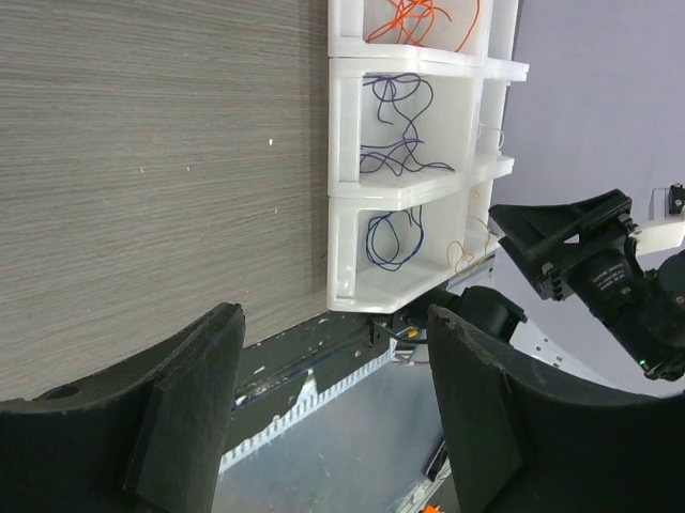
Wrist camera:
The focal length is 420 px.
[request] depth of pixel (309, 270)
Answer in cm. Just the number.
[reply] 44.3
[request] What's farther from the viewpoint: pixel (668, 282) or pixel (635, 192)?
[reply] pixel (635, 192)
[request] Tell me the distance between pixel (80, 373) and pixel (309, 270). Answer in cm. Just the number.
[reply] 22.3
